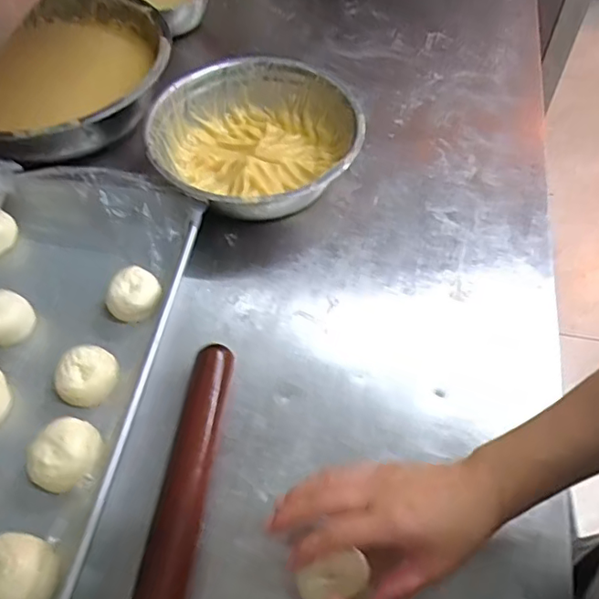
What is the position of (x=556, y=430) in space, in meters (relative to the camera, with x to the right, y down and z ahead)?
(0.172, 0.088, 0.387)

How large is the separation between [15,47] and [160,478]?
2.386ft

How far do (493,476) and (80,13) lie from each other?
848mm

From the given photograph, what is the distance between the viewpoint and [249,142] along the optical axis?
754mm

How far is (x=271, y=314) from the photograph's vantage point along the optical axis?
61.8cm

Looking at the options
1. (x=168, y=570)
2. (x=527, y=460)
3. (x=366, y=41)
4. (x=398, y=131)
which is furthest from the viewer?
(x=366, y=41)

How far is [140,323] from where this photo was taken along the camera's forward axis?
1.961 feet

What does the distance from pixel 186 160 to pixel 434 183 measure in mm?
314

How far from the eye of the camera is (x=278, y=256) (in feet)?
2.188

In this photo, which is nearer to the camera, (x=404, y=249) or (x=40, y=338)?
(x=40, y=338)

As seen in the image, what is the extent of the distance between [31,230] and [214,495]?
397 millimetres

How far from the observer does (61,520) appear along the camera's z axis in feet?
1.544

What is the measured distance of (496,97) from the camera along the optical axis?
0.819 metres

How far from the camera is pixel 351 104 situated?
27.56 inches

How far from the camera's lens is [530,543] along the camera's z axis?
481 millimetres

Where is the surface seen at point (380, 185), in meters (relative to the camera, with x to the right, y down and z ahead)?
(0.101, -0.142, 0.721)

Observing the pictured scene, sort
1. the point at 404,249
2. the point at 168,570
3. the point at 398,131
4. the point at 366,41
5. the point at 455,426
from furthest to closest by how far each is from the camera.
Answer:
the point at 366,41 → the point at 398,131 → the point at 404,249 → the point at 455,426 → the point at 168,570

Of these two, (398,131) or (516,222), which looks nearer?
(516,222)

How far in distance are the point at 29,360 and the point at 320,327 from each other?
0.984ft

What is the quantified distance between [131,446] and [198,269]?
21.4 centimetres

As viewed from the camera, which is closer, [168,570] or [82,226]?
[168,570]

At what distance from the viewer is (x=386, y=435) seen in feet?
1.758

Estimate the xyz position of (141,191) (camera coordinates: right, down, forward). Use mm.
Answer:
(-179, -123, 653)
